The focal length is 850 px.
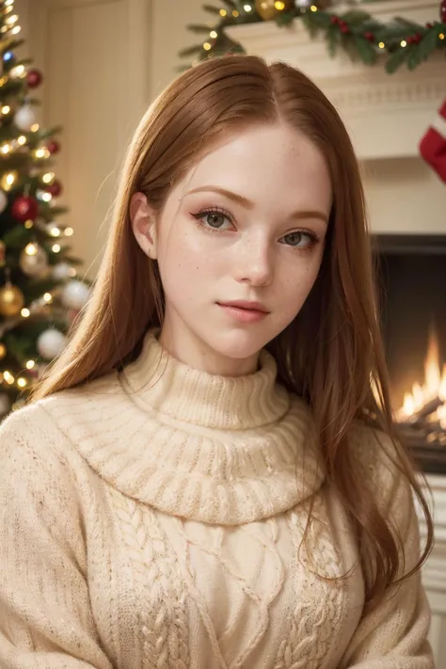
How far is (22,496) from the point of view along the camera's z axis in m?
1.03

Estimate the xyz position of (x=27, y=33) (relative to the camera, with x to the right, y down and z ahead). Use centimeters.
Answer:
(-73, -113, 321)

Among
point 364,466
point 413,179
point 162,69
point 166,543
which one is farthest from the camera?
point 162,69

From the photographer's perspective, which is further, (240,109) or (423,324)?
(423,324)

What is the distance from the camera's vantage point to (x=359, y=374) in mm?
1274

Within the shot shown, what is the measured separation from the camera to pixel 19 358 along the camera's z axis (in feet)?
7.95

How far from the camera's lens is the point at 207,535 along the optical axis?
42.8 inches

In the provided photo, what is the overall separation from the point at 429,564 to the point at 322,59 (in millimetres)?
1383

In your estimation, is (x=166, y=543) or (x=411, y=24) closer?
(x=166, y=543)

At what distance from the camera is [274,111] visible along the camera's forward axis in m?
1.10

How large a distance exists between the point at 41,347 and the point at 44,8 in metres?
1.49

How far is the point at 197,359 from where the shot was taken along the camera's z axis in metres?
1.18

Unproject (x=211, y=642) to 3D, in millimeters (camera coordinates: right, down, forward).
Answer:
(-15, 379, 1051)

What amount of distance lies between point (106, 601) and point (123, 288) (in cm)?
43

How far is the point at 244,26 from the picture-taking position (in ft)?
7.72

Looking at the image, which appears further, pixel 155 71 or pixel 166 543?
pixel 155 71

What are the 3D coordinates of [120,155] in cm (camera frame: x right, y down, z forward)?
(-37, -64, 306)

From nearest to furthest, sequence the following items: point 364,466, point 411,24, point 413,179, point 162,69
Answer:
point 364,466 < point 411,24 < point 413,179 < point 162,69

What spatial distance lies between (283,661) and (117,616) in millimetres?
232

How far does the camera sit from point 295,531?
1147mm

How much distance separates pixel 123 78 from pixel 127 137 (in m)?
0.23

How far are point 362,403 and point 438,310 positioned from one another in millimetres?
1452

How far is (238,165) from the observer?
1.06m
